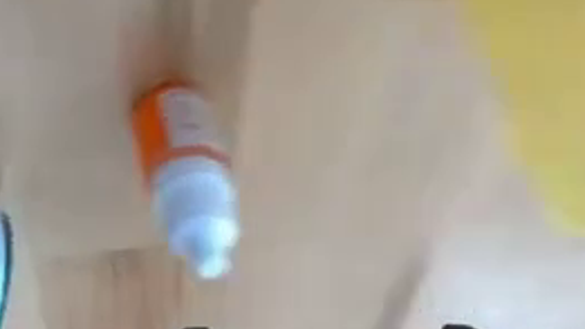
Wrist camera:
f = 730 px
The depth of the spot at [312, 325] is 25.6 cm.
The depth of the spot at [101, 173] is 18.1 cm.
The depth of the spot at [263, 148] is 19.2 cm.
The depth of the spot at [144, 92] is 16.9 cm.
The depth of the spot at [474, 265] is 26.0 cm.
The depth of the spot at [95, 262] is 20.0 cm.
